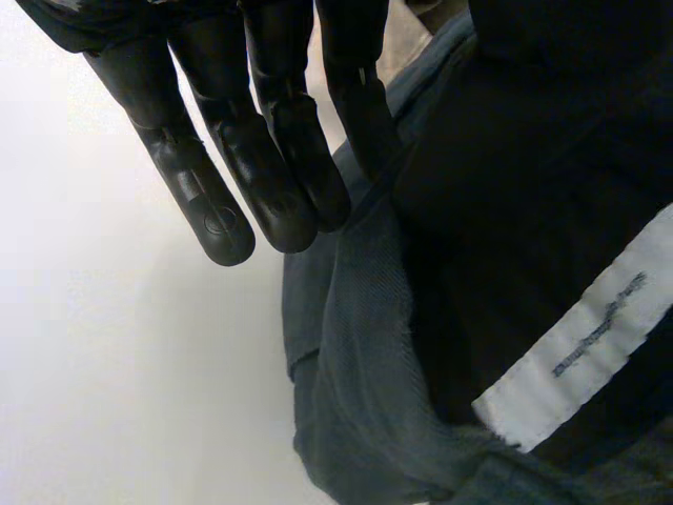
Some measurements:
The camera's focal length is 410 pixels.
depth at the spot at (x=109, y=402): 22.2 centimeters
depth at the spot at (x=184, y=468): 22.7 centimeters
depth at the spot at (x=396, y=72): 29.7 centimeters
